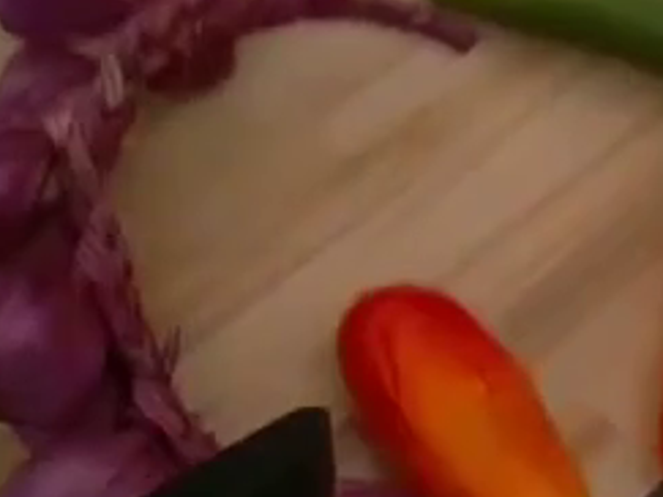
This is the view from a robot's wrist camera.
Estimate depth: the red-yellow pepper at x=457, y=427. Looks like 287 millimeters.
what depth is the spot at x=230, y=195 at It's roughly 373 millimeters from the lens.
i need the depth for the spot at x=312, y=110 About 388 millimeters.
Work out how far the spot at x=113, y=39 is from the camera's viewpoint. I'd say 335 millimeters.
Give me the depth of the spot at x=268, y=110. 387 millimeters.
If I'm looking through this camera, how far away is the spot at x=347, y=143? Close to 383 millimeters.
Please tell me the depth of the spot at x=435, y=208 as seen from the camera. The camera is 374 millimeters from the spot at x=435, y=208.
